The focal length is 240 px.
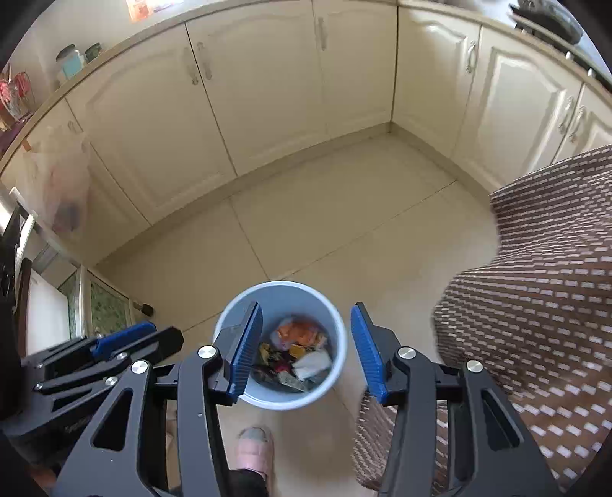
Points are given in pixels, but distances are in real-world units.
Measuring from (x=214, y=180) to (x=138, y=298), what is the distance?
1.870ft

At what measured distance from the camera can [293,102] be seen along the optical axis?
78.3 centimetres

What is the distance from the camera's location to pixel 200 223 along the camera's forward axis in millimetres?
921

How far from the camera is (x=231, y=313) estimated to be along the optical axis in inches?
17.27

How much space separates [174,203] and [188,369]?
0.947 meters

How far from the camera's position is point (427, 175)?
3.125 feet

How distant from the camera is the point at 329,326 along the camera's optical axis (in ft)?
1.517

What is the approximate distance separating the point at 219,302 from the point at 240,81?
0.745 m

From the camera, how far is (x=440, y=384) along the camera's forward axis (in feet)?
0.197

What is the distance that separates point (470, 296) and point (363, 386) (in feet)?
1.474

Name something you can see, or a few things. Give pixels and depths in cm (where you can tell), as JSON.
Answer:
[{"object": "plastic bag", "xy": [65, 187]}, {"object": "light blue trash bin", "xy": [337, 317], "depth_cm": 39.9}, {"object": "brown polka-dot cloth", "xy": [536, 287]}, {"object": "pink slipper", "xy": [254, 447], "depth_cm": 43.3}, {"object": "orange crushed can", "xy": [300, 331], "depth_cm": 53.6}]

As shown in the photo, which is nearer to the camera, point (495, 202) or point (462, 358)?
point (462, 358)

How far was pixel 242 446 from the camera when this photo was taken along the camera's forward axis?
0.439m

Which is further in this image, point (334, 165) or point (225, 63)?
point (334, 165)

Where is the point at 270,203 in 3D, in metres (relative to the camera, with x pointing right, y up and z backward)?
(-0.136, 0.189, -0.936)

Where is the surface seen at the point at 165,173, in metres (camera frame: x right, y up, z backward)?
(-0.511, 0.281, -0.730)

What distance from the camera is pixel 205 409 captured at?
50 millimetres
